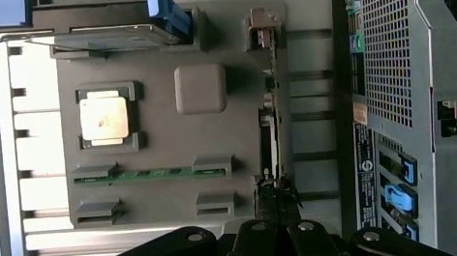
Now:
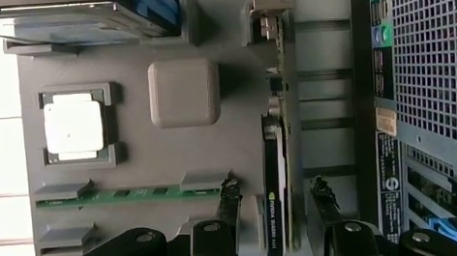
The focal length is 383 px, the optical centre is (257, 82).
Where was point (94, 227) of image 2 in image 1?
[119, 202]
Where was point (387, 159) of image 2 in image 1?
[363, 145]
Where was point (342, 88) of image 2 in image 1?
[326, 86]
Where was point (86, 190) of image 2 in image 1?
[114, 171]
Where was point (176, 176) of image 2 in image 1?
[188, 159]
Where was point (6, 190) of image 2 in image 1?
[45, 172]
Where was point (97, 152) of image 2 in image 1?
[123, 139]
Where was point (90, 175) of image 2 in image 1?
[117, 158]
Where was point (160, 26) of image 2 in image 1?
[178, 37]
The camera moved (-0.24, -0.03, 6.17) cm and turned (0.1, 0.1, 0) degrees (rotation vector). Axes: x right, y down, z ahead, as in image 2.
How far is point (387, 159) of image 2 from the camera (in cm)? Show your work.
Same point in image 1: (363, 145)
Lens distortion: small
With the camera's turn undone = (363, 145) rotated by (-0.1, -0.1, 0) degrees = (362, 146)
Shift in x = 362 - 387 = -25 px
Pixels from centre = 362 - 257 = 105 px
Depth = (focal length * move right - pixels from centre * move ahead) / shift = (383 * (-0.24) - 105 * 6.17) / (-25) = (-91.92 - 647.85) / (-25) = -739.77 / (-25) = 29.6 cm
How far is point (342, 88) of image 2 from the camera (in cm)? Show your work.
Same point in image 1: (326, 86)
Lens distortion: small
With the camera's turn undone = (326, 86) rotated by (-0.1, -0.1, 0) degrees = (325, 87)
Shift in x = 325 - 342 = -17 px
Pixels from centre = 325 - 257 = 68 px
Depth = (focal length * move right - pixels from centre * move ahead) / shift = (383 * (-0.24) - 68 * 6.17) / (-17) = (-91.92 - 419.56) / (-17) = -511.48 / (-17) = 30.1 cm
